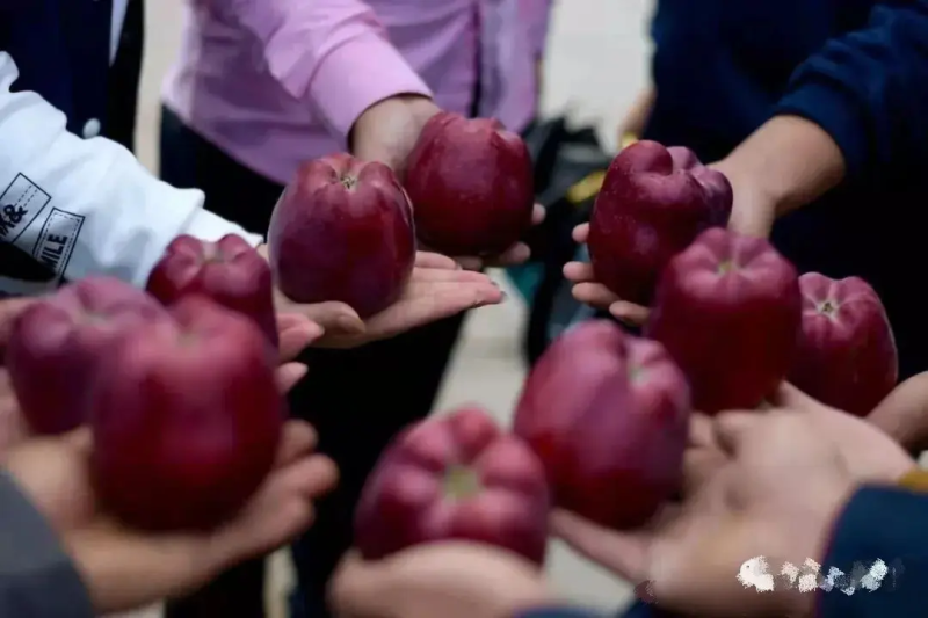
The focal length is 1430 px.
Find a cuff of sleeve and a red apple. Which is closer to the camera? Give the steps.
Cuff of sleeve: at (360, 81), depth ~ 96.6 cm
Red apple: at (185, 419), depth ~ 65.1 cm
Depths: 65.1 < 96.6
Closer to the camera: red apple
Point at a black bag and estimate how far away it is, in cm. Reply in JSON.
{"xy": [553, 238], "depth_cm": 124.7}
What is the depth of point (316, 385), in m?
1.06
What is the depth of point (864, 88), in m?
0.89
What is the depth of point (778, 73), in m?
0.94
